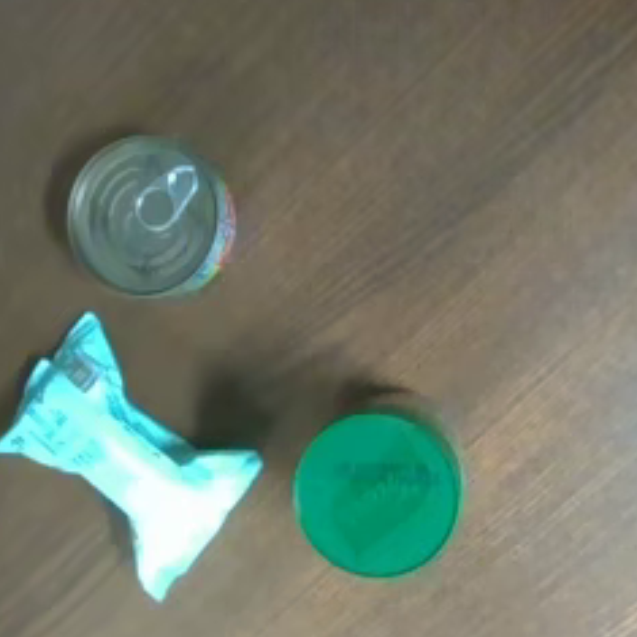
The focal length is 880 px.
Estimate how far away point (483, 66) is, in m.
0.416
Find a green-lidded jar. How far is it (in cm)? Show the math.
Position in the image: (380, 464)
Edge pixels: (379, 407), (379, 576)
Size in pixels = 576 - 407 = 169 px
True size ~ 6.6 cm
Distance from the camera = focal length * true size / size in pixels = 880 * 6.6 / 169 = 34.4 cm
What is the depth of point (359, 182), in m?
0.429
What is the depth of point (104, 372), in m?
0.432
